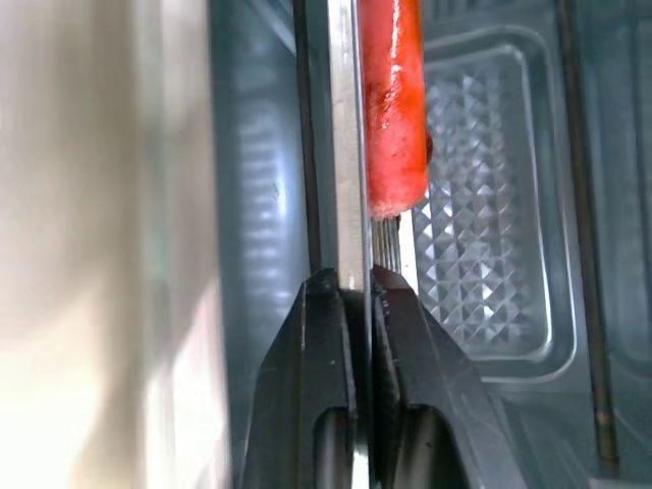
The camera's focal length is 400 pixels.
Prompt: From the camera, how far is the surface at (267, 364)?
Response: 6.5 centimeters

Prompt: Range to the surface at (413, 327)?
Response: 6.8 centimeters

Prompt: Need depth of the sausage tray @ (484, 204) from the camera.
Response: 31.3 centimeters

